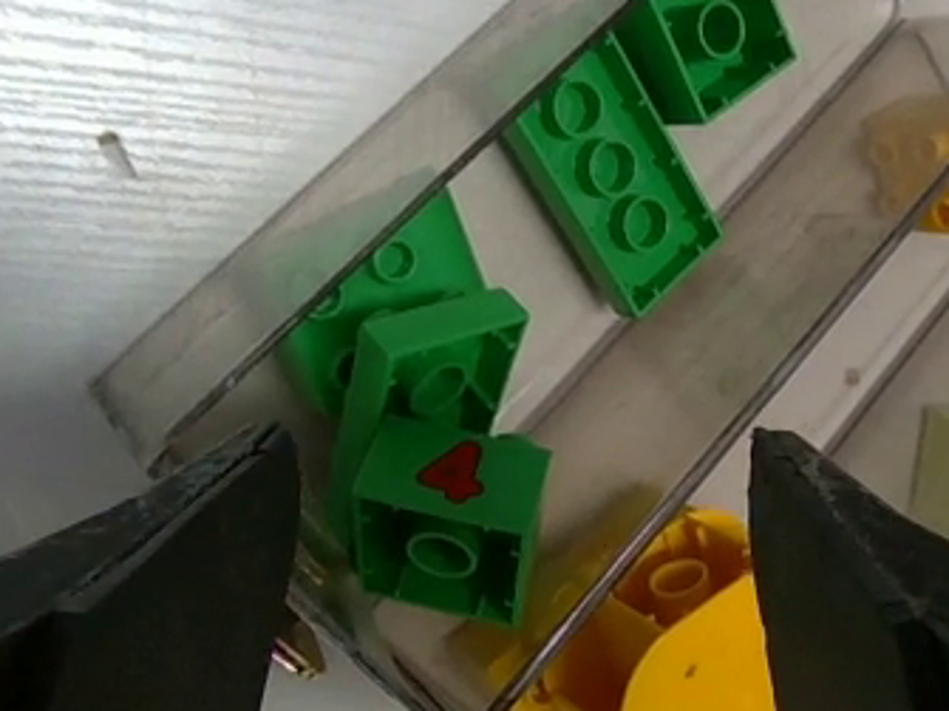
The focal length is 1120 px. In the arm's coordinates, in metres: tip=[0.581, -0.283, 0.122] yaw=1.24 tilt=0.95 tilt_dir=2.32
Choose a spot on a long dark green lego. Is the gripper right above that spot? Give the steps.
Long dark green lego: pixel (596, 154)
Going straight down, the gripper lands at: (354, 399)
Error right in the picture ≈ 0.068 m
Error up in the picture ≈ 0.046 m
Picture right, in the arm's axes = (cos(yaw), sin(yaw)) = (cos(1.24), sin(1.24)) = (0.325, 0.946)
Picture up, in the arm's axes = (-sin(yaw), cos(yaw)) = (-0.946, 0.325)
Move = error right × picture right + error up × picture up = 0.068 × (0.325, 0.946) + 0.046 × (-0.946, 0.325) = (-0.021, 0.079) m
Goal = tip + move = (0.581, -0.283) + (-0.021, 0.079) = (0.560, -0.204) m
Length of the move = √((-0.021)² + 0.079²) = 0.082 m
Lined up (within 0.02 m)? 0.082 ≥ 0.02, so no
